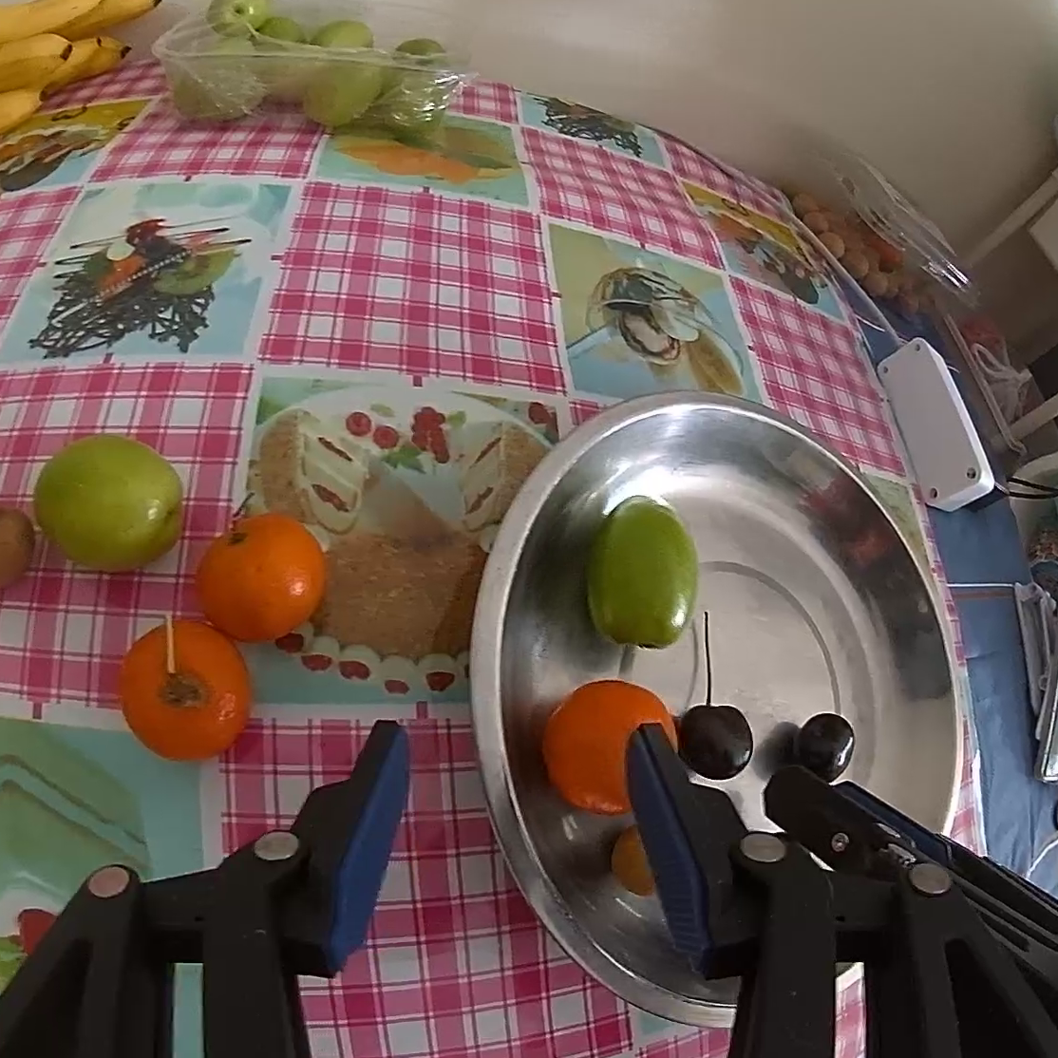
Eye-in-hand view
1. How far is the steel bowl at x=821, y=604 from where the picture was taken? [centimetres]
23.9 cm.
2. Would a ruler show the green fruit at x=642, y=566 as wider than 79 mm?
No.
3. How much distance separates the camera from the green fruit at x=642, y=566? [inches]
7.0 in.
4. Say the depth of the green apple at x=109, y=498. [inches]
5.0 in.
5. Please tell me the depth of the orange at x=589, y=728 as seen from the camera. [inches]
6.2 in.
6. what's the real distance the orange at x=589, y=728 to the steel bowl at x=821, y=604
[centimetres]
14.9 cm.
